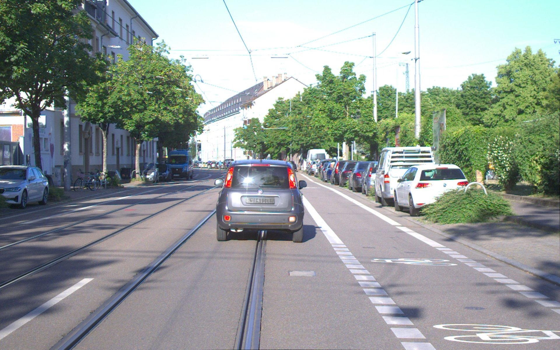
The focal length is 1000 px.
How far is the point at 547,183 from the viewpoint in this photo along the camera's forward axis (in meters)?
30.2

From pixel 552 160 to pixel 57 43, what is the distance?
16.9m

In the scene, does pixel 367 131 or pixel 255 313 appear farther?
pixel 367 131

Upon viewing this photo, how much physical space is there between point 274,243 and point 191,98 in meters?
53.2

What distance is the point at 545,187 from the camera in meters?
30.8

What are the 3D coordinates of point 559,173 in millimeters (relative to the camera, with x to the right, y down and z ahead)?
(8416, 65, 29865)

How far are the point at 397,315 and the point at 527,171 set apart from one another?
25040 millimetres

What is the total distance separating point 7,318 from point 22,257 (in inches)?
244

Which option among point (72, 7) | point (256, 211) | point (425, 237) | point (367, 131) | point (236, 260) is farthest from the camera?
point (367, 131)

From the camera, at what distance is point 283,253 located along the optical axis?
16.2 m

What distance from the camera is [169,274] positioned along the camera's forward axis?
13273 millimetres

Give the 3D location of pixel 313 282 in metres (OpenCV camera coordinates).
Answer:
(0.43, 1.37, 12.44)

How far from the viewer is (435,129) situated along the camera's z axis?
156 feet

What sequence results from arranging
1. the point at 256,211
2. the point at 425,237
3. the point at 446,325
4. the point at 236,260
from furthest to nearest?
1. the point at 425,237
2. the point at 256,211
3. the point at 236,260
4. the point at 446,325

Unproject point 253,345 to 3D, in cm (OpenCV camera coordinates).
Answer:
(-21, 144, 834)

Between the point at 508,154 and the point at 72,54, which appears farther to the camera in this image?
the point at 72,54

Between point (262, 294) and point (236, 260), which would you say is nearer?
point (262, 294)

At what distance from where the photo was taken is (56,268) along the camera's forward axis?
14055 mm

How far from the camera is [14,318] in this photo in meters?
9.55

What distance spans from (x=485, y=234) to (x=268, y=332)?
13.0m

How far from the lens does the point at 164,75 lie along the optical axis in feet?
229

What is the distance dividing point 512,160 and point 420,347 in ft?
87.7

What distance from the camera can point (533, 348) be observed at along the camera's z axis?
8.42 meters
